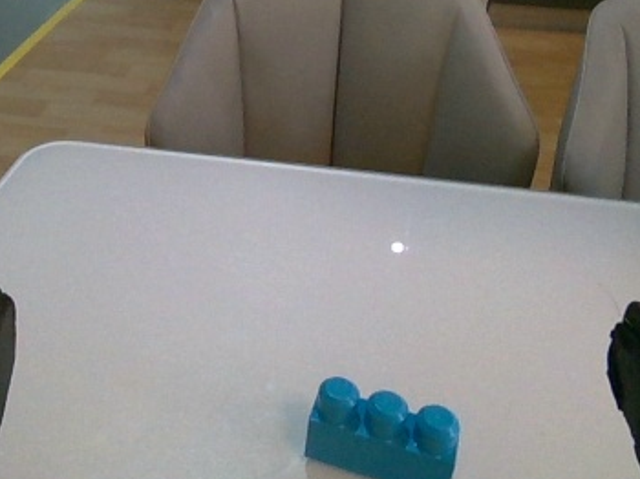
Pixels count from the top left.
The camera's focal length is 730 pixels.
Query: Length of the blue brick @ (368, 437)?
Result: 8.9 centimetres
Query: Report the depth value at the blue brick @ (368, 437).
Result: 45.2 centimetres
